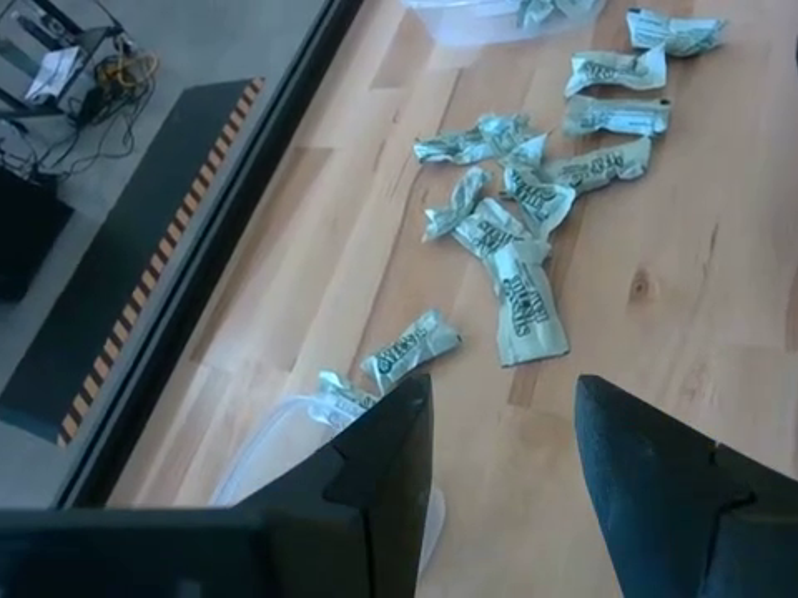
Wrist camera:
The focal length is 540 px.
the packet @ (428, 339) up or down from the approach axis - Down
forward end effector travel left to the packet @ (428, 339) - 15.0 cm
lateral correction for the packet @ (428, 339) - Left
